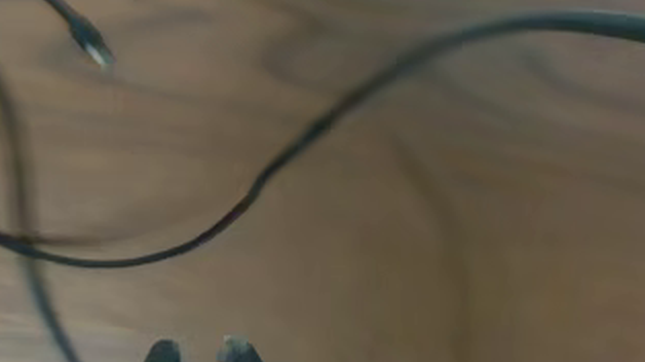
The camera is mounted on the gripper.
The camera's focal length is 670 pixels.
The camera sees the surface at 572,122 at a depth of 464 mm.
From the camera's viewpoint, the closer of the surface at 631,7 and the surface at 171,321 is the surface at 171,321.
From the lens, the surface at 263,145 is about 413 mm away.
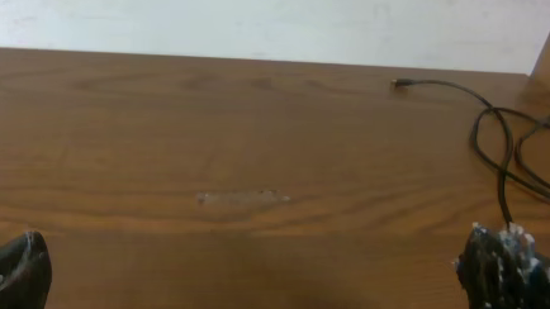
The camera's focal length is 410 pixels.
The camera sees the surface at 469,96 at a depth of 605 mm.
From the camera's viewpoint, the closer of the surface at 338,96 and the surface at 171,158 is the surface at 171,158.
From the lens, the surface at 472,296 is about 91 mm away.
